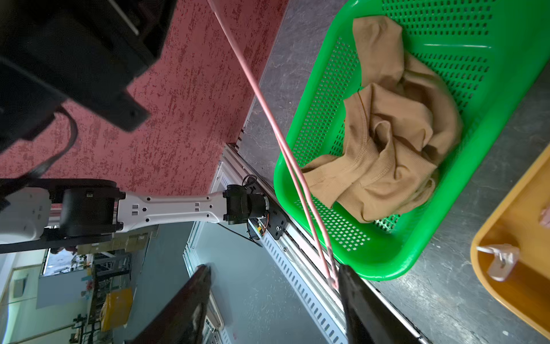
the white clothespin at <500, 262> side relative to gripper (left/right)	right
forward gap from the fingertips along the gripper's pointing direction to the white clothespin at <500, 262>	0.089m
